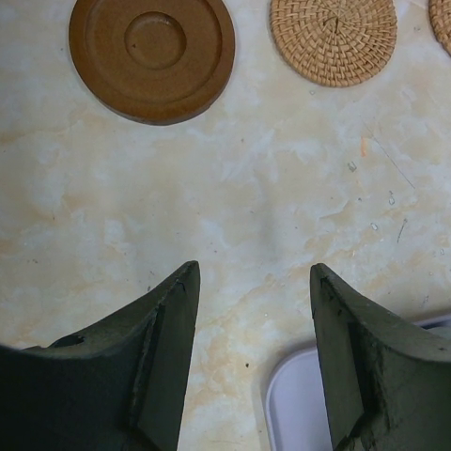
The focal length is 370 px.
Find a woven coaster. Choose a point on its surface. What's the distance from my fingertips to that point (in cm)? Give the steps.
Where the fingertips would meet: at (255, 273), depth ≈ 14.9 cm
Woven coaster: at (336, 42), depth ≈ 26.7 cm
Ahead = object depth - fingertip depth = 26.7 - 14.9 = 11.8 cm
Right of the fingertips ≈ 6.1 cm
Down from the fingertips ≈ -15.4 cm
Total distance = sqrt(ahead^2 + right^2 + down^2) = sqrt(11.8^2 + 6.1^2 + (-15.4)^2) = 20.3 cm
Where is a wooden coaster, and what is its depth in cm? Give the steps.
Pixel: (155, 58)
Edges: (74, 62), (232, 62)
Apparent size = 232 - 74 = 158 px
Physical size ≈ 10.4 cm
Distance from the camera = focal length * physical size / apparent size = 370 * 10.4 / 158 = 24.4 cm
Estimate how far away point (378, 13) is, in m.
0.272
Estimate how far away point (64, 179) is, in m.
0.243
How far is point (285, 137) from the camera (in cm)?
26.5
